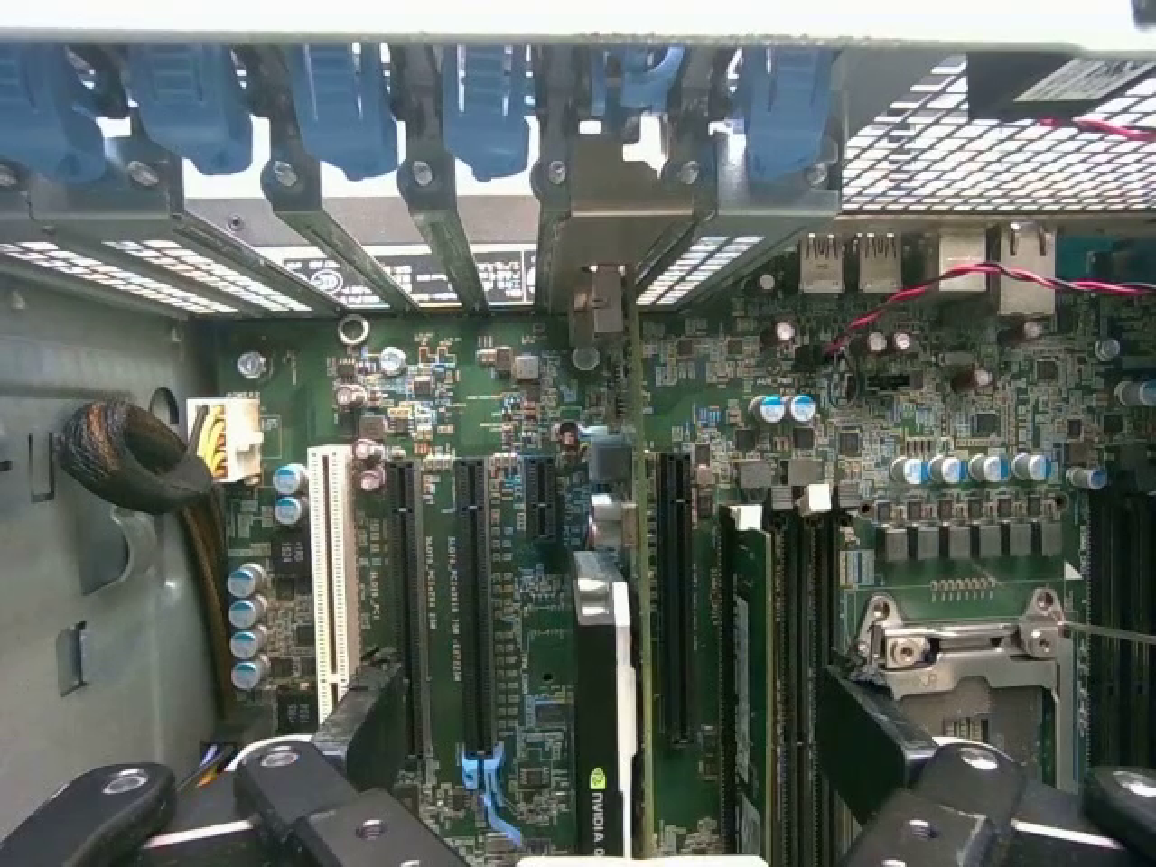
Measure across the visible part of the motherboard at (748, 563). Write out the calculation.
Physical size ≈ 27.9 cm
Edges: (230, 590), (1114, 544)
Size in the image = √((1114 - 230)² + (590 - 544)²) = 885 px
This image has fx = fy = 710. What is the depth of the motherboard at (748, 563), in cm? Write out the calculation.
Depth = focal length × physical size / size in the image = 710 × 27.9 / 885 = 22.4 cm
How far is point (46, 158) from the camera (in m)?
0.096
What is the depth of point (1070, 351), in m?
0.229
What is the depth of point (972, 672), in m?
0.225
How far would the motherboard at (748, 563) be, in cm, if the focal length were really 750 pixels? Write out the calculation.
Depth = focal length × physical size / size in the image = 750 × 27.9 / 885 = 23.6 cm
